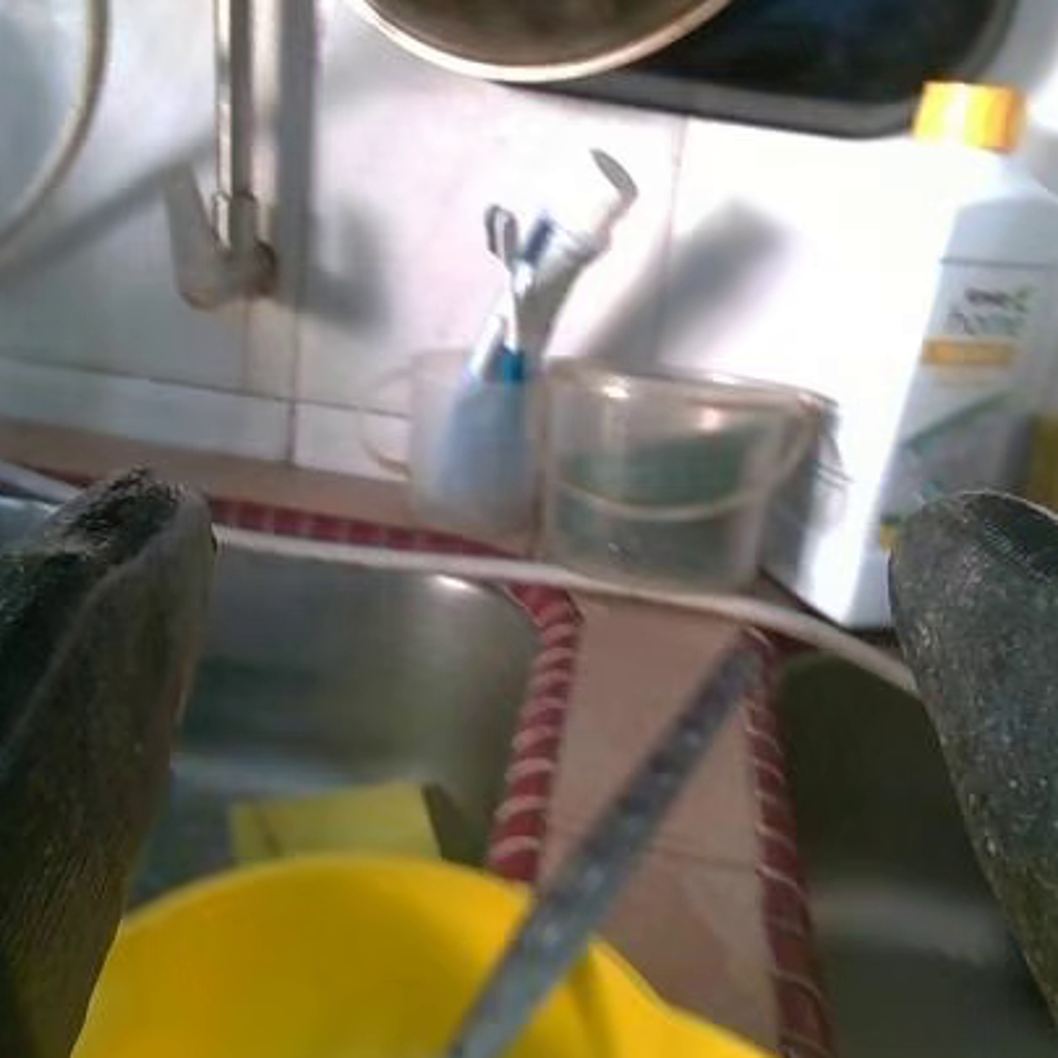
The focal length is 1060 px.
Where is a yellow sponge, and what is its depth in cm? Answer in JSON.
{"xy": [400, 818], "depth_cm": 50.3}
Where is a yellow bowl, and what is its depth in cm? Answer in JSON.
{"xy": [296, 983], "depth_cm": 19.8}
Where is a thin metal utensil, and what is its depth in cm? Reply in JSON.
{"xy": [570, 910], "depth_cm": 19.2}
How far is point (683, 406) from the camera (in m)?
0.42
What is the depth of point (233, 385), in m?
0.59
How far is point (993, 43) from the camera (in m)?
0.45
